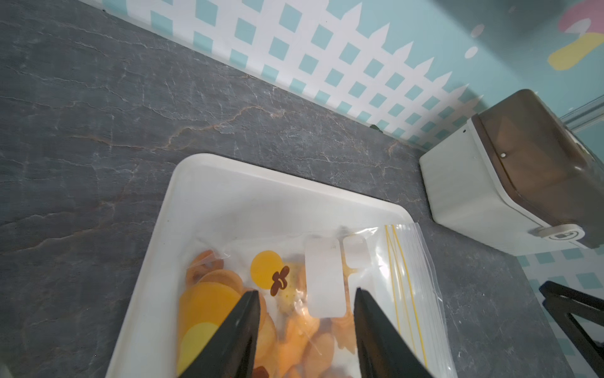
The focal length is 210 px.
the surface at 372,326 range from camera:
7.2 centimetres
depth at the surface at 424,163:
49.9 centimetres
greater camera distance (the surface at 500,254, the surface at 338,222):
The surface at 500,254
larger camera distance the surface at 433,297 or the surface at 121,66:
The surface at 433,297
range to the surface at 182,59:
30.9 centimetres
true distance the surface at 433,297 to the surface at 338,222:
18.6 centimetres
